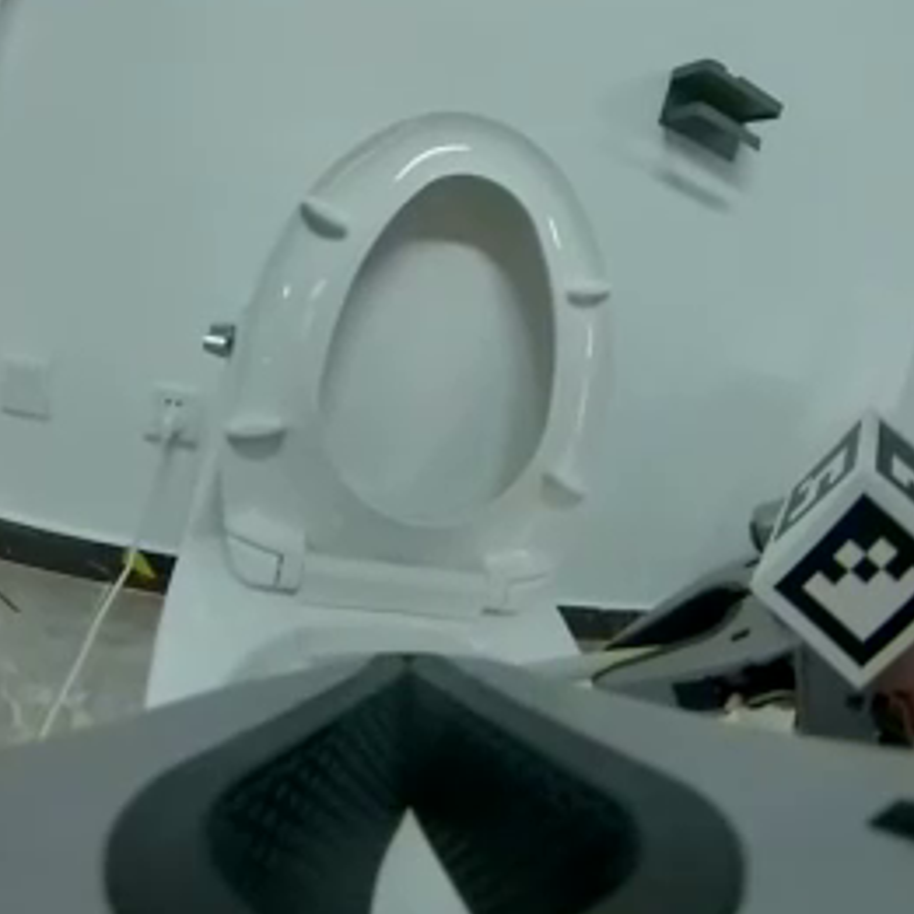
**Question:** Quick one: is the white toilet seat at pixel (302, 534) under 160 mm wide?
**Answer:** no

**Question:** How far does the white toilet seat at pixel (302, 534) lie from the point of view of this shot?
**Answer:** approx. 457 mm

